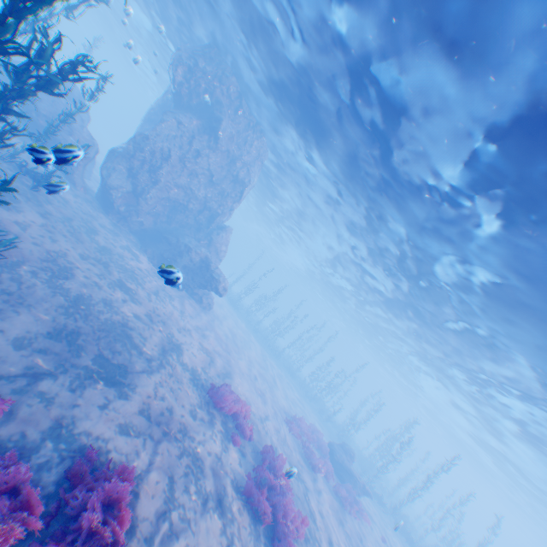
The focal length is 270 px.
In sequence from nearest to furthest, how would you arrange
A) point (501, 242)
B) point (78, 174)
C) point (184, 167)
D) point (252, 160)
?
point (501, 242), point (78, 174), point (184, 167), point (252, 160)

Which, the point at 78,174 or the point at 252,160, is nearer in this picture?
the point at 78,174

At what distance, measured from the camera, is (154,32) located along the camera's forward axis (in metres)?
26.6

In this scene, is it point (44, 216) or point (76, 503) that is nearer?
point (76, 503)

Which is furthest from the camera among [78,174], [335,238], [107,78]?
[335,238]

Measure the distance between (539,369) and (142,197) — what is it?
2492 cm

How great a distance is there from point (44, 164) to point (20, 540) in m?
5.47

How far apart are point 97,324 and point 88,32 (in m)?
90.2

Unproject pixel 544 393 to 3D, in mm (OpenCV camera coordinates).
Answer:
(15162, 6709, 15281)

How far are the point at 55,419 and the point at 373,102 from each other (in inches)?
552

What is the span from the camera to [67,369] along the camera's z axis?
22.4 feet

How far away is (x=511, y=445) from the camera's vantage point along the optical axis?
25719 mm

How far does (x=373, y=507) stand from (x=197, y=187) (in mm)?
28552

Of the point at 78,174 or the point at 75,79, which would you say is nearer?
the point at 75,79

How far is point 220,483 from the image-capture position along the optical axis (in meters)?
7.89

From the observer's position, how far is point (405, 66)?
28.9 feet

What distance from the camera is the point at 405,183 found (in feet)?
41.4

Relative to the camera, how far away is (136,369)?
8609mm

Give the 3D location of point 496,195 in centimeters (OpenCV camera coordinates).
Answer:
(763, -268, 938)

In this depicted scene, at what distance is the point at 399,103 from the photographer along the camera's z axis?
9.95 meters

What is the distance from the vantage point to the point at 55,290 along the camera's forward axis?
8484 millimetres

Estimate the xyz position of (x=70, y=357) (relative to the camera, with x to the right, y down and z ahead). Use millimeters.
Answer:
(-5317, 2205, 7164)

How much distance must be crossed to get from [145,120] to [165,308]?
60.4 ft
